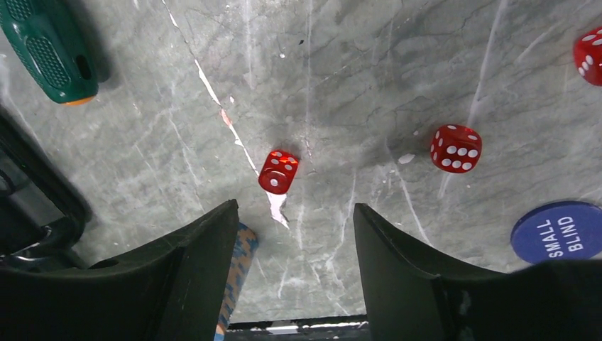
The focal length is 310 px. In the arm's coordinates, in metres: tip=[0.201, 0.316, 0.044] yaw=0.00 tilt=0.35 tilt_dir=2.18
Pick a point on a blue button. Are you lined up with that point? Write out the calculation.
Blue button: pixel (557, 231)
Where the gripper would land: (309, 169)
Gap right in the picture ≈ 0.140 m
Gap up in the picture ≈ -0.025 m
Picture right, in the arm's axes = (cos(yaw), sin(yaw)) = (cos(0.00), sin(0.00)) = (1.000, 0.000)
Picture up, in the arm's axes = (-sin(yaw), cos(yaw)) = (0.000, 1.000)
Move = gap right × picture right + gap up × picture up = 0.140 × (1.000, 0.000) + (-0.025) × (0.000, 1.000) = (0.140, -0.025) m
Goal = tip + move = (0.201, 0.316) + (0.140, -0.025) = (0.341, 0.291) m
Distance to move = √(0.140² + (-0.025)²) = 0.142 m
Lined up (within 0.02 m)? 0.142 ≥ 0.02, so no
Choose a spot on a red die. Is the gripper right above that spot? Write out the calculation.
Red die: pixel (278, 171)
Where the gripper would land: (309, 169)
Gap right in the picture ≈ -0.013 m
Gap up in the picture ≈ 0.008 m
Picture right, in the arm's axes = (cos(yaw), sin(yaw)) = (cos(0.00), sin(0.00)) = (1.000, 0.000)
Picture up, in the arm's axes = (-sin(yaw), cos(yaw)) = (0.000, 1.000)
Move = gap right × picture right + gap up × picture up = -0.013 × (1.000, 0.000) + 0.008 × (0.000, 1.000) = (-0.013, 0.008) m
Goal = tip + move = (0.201, 0.316) + (-0.013, 0.008) = (0.188, 0.324) m
Distance to move = √((-0.013)² + 0.008²) = 0.015 m
Lined up (within 0.02 m)? 0.015 < 0.02, so yes
